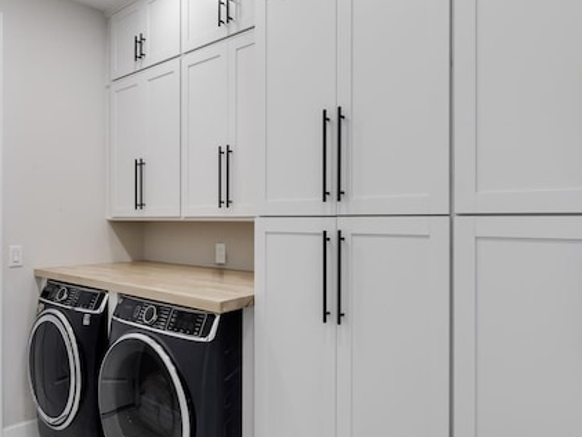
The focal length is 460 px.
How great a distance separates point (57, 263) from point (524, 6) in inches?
102

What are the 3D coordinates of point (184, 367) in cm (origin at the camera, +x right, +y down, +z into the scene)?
(-40, 55, 166)

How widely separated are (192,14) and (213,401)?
1.93 metres

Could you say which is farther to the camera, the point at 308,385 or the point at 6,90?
the point at 6,90

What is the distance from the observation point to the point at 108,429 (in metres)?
1.94

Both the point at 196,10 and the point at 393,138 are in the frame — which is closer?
the point at 393,138

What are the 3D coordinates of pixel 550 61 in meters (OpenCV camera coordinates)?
(0.63, -0.38, 1.19)

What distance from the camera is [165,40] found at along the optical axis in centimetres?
255

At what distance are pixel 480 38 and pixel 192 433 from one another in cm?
157

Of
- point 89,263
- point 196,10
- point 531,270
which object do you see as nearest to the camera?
point 531,270

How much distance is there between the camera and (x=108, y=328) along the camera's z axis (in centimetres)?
212

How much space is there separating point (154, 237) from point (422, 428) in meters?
2.24

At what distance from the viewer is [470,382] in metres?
1.30

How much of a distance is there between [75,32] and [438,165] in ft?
8.20

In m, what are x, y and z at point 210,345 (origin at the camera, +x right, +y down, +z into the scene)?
(-0.29, 0.46, 1.63)

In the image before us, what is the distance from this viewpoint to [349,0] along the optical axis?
1.50 metres

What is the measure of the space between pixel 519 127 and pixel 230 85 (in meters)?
1.42

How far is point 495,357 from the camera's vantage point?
127 centimetres

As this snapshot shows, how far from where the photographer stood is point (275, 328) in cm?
168

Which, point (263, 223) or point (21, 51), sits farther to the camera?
point (21, 51)

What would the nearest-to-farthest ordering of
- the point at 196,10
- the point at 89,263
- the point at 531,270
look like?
the point at 531,270, the point at 196,10, the point at 89,263

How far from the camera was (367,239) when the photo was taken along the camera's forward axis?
1.47m

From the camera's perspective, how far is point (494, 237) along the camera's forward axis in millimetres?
1272
